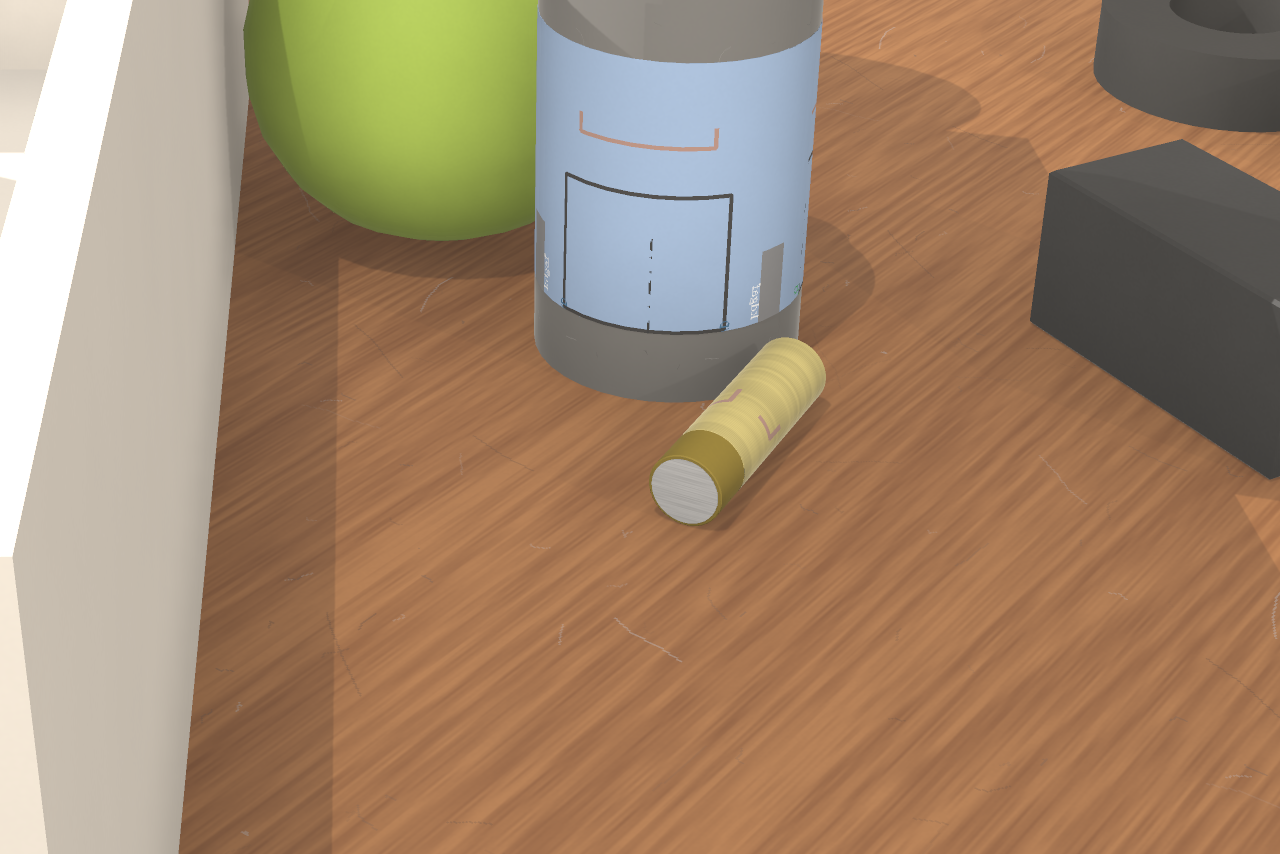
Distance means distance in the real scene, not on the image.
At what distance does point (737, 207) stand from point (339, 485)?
0.09 metres

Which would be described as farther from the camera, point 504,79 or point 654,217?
point 504,79

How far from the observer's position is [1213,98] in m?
0.59

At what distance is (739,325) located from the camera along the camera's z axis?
1.523 feet

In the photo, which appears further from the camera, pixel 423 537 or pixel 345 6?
pixel 345 6

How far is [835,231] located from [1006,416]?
8.4cm

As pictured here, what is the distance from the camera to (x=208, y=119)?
1.474ft

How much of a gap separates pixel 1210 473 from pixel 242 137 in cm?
23.7

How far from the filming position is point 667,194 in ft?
1.46

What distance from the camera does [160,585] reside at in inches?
13.17

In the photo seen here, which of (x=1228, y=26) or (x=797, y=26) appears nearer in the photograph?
(x=797, y=26)

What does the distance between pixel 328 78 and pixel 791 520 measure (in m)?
0.13

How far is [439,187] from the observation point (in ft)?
1.61

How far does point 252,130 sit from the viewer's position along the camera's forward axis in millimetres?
573

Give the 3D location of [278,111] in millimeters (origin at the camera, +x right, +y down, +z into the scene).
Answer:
(-74, -65, 495)

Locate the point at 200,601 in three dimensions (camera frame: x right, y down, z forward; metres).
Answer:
(-0.073, 0.029, 0.404)

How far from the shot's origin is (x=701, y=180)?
44.5 cm
